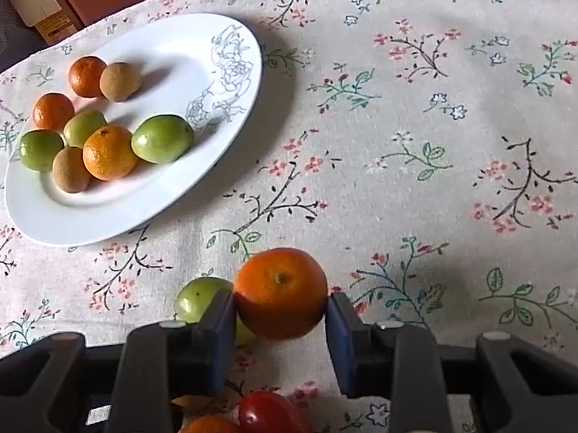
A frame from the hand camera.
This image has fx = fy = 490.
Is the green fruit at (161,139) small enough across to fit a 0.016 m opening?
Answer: no
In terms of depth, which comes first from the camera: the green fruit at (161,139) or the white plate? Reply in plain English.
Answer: For the green fruit at (161,139) versus the white plate, closer to the camera is the green fruit.
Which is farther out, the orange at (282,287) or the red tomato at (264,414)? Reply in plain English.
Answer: Looking at the orange at (282,287) and the red tomato at (264,414), the one further back is the red tomato.
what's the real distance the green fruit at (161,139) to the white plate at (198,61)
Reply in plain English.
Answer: A straight line from the green fruit at (161,139) to the white plate at (198,61) would be 0.095 m long.
